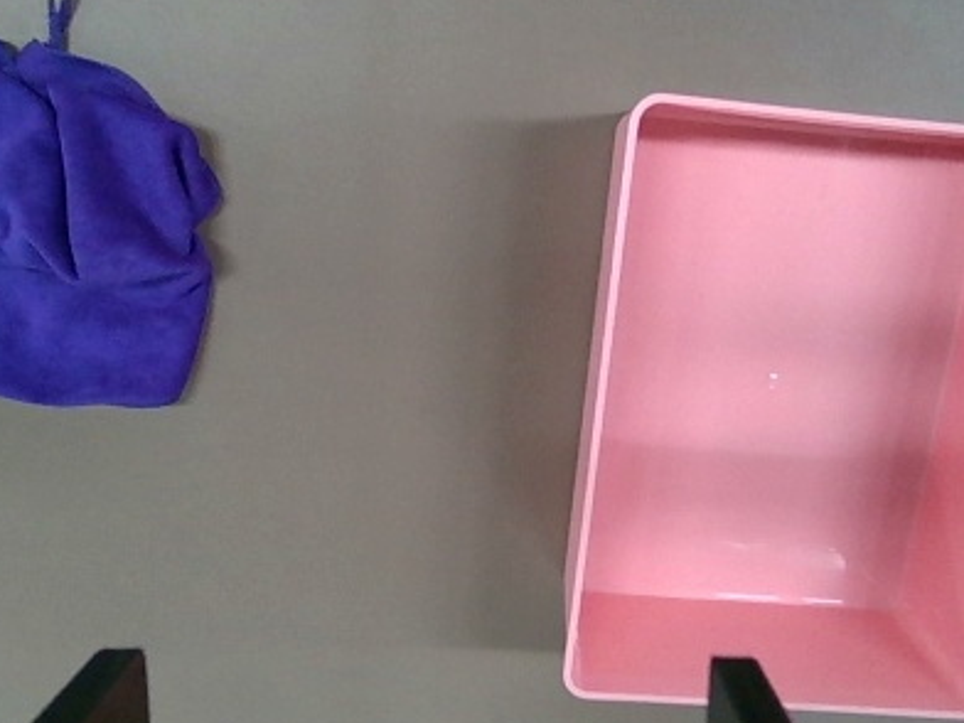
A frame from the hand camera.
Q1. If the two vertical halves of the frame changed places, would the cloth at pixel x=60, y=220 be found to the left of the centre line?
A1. no

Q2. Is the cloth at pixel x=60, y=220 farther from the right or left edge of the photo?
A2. right

